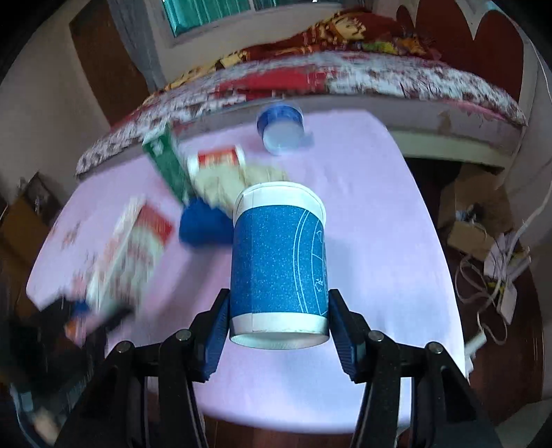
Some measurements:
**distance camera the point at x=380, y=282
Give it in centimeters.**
The distance from the camera to the point at x=380, y=282 is 18.1 cm.

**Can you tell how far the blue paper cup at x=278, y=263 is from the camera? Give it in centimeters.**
The blue paper cup at x=278, y=263 has a depth from the camera of 9.9 cm.

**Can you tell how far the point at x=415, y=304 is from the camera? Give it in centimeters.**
The distance from the camera to the point at x=415, y=304 is 15.7 cm.

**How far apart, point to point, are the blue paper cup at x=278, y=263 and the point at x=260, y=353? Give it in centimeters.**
distance from the blue paper cup at x=278, y=263 to the point at x=260, y=353 is roughly 11.9 cm

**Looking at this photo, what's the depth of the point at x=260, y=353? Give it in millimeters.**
Measured from the camera, the point at x=260, y=353 is 166 mm away.

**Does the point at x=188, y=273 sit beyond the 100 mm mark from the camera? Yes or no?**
yes

